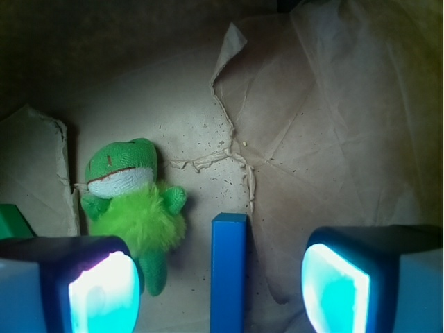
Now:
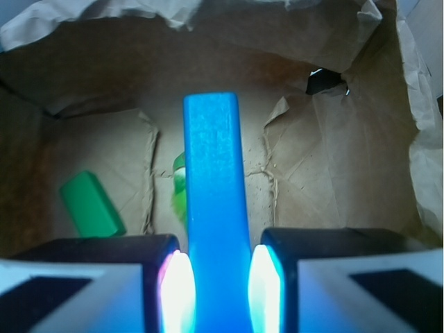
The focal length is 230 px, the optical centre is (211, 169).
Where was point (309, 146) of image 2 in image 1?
[296, 98]
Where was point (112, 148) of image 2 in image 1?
[23, 166]
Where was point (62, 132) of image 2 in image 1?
out of view
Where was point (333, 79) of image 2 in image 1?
out of view
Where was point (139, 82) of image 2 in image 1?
[27, 66]
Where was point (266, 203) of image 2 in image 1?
[242, 202]
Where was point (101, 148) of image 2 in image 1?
[11, 169]
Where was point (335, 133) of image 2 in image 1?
[336, 68]
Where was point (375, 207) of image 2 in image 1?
[421, 187]
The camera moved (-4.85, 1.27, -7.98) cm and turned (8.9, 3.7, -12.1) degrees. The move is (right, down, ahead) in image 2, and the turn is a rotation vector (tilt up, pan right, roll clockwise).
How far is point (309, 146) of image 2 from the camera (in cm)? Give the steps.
Match in image 1: (296, 98)
Lens distortion: small
Without the rotation = (296, 98) rotated by (-8.9, -3.7, 12.1) degrees = (286, 153)
Disparity in x = 286 - 309 = -23 px
Pixels from centre = 286 - 211 = 75 px
Depth = (focal length · move right - pixels from centre · move ahead) / disparity = (230 · (-4.85) - 75 · (-7.98)) / (-23) = (-1115.5 - (-598.5)) / (-23) = -517 / (-23) = 22.5 cm
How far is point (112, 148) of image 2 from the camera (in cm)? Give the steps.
Match in image 1: (23, 166)
Lens distortion: too large to triangulate
Depth by eye ≈ 23.1 cm
